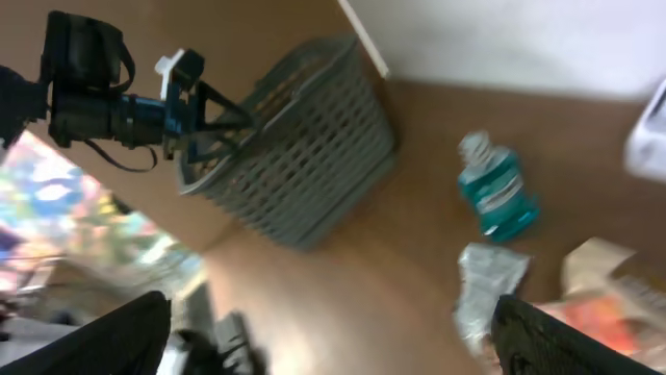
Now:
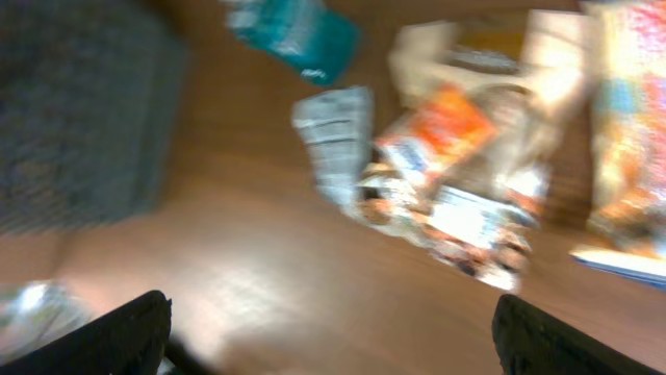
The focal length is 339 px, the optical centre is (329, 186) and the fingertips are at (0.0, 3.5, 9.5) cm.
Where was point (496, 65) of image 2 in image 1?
[661, 305]
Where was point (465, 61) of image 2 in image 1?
[635, 290]
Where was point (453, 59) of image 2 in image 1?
[625, 283]
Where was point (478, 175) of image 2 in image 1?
out of view
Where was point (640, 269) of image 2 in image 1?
out of view
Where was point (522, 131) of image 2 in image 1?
out of view
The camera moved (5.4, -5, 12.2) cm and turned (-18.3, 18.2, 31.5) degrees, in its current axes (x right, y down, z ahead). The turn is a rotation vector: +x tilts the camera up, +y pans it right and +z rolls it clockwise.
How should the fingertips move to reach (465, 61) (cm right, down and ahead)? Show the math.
In image 1: (635, 290)
Lens distortion: small
Corrected for the turn = (635, 290) rotated by (18.3, -18.2, -31.5) degrees = (467, 56)
Parallax in y = 56 - 61 = -5 px, too small to triangulate
Estimated depth ≈ 28.3 cm
Right of the camera = (x - centre x) * depth / focal length = (465 - 329) * 28.3 / 339 = 11.4 cm
Down from the camera = (y - centre y) * depth / focal length = (61 - 186) * 28.3 / 339 = -10.4 cm
Offset = (right, down, depth) - fingertips = (11.4, -10.4, 28.3) - (0.0, 3.5, 9.5) = (11.4, -13.9, 18.8) cm
Would closing now pinch that exact spot? no
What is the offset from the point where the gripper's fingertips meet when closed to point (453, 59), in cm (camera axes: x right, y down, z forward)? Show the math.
In image 1: (625, 283)
Lens distortion: small
Corrected for the turn = (625, 283) rotated by (18.3, -18.2, -31.5) degrees = (460, 55)
Parallax in x = 460 - 453 = 7 px, too small to triangulate
Estimated depth ≈ 28.7 cm
Right of the camera = (x - centre x) * depth / focal length = (453 - 329) * 28.7 / 339 = 10.5 cm
Down from the camera = (y - centre y) * depth / focal length = (59 - 186) * 28.7 / 339 = -10.8 cm
Offset = (right, down, depth) - fingertips = (10.5, -10.8, 28.7) - (0.0, 3.5, 9.5) = (10.5, -14.3, 19.2) cm
Would closing now pinch that exact spot? no
